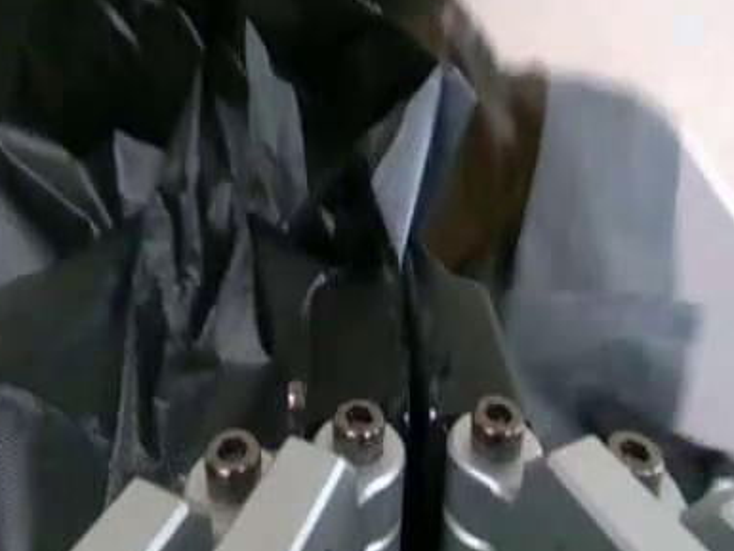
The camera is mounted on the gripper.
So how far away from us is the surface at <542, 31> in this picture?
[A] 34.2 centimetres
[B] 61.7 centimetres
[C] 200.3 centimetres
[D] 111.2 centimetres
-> B
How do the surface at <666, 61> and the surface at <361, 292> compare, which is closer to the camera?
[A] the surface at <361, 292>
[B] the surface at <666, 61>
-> A
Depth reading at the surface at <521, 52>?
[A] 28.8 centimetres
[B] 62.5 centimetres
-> B
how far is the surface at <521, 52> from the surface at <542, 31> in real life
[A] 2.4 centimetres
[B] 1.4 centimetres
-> A
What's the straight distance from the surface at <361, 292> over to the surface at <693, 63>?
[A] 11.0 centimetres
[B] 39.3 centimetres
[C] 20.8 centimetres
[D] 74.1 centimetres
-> D
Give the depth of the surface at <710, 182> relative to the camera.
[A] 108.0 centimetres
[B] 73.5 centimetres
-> B
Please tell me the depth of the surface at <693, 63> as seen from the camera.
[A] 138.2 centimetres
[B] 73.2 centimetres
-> B
